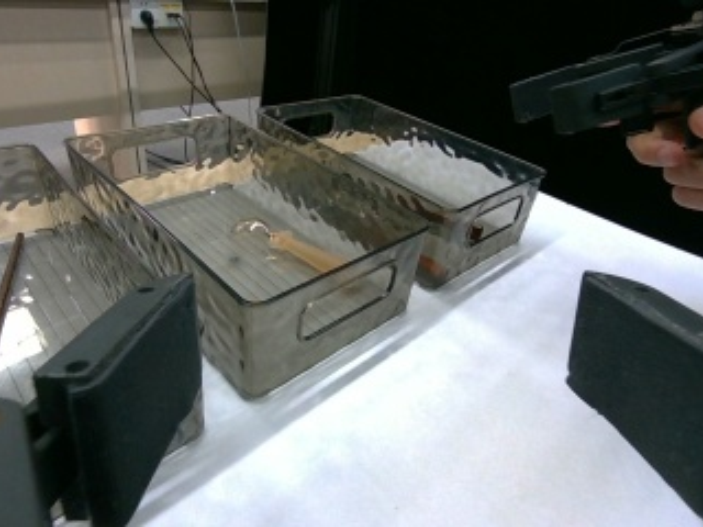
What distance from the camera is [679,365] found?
71mm

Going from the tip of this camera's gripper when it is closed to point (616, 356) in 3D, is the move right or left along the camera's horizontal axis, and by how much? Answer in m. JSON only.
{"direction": "right", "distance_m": 0.037}

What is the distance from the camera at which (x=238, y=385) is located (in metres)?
0.280

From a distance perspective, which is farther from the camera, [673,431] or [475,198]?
[475,198]

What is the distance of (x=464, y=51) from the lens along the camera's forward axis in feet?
3.180

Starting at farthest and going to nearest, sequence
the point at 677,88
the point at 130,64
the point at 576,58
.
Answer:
the point at 130,64 > the point at 576,58 > the point at 677,88

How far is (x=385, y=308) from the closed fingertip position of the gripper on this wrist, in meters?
0.228

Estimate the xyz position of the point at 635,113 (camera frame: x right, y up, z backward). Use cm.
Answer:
(14.1, 7.5, -23.6)

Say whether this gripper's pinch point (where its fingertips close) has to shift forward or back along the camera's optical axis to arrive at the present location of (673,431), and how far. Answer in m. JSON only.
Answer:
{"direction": "back", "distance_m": 0.041}

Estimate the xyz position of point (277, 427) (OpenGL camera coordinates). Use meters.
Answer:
(-0.042, -0.093, -0.271)

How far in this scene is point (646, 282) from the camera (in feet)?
1.482

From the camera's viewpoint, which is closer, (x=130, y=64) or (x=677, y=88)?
(x=677, y=88)

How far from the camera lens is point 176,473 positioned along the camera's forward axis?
24.1 cm

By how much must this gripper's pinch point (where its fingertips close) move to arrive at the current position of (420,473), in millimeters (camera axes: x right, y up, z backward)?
(28, -106, -144)

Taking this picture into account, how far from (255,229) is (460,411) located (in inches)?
9.63

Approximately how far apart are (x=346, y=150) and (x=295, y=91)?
2.656 ft

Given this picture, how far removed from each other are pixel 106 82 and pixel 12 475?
1.614m

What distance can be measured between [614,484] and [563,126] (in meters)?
0.200

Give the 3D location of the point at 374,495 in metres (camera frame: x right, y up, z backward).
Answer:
(0.012, -0.119, -0.245)

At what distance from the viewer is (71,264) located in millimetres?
361

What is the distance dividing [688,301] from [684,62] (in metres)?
0.287

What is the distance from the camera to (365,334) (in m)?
0.342

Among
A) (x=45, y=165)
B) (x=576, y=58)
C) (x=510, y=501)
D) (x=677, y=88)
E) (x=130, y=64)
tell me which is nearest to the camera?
(x=677, y=88)

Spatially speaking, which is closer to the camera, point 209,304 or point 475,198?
point 209,304

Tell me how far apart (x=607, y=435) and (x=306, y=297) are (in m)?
0.205

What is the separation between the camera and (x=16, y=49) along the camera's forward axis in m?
1.221

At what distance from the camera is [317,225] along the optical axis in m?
0.423
